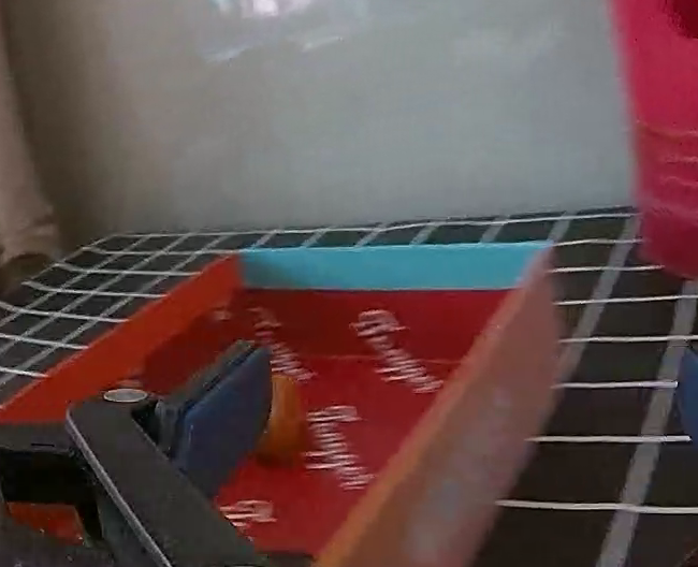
Of the spot at pixel (78, 150) and the spot at pixel (103, 468), the one nearer the lens is the spot at pixel (103, 468).
Of the two, the spot at pixel (544, 14) and the spot at pixel (189, 486), the one nearest the camera is the spot at pixel (189, 486).
The distance from the camera to the spot at pixel (160, 131) comes out to 68.5 centimetres.
Looking through the camera, the spot at pixel (476, 217) is about 56.6 centimetres away.
